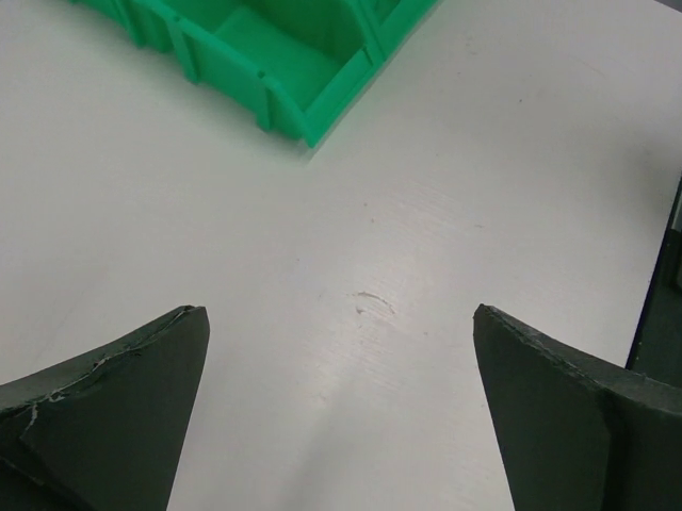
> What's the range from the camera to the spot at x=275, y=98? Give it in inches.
15.4 in
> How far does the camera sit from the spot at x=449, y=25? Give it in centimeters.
50.1 cm
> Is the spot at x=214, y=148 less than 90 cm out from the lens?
yes
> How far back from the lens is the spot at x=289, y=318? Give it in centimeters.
39.3 cm
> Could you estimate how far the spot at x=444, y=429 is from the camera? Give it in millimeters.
376 mm
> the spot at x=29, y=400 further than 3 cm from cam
yes
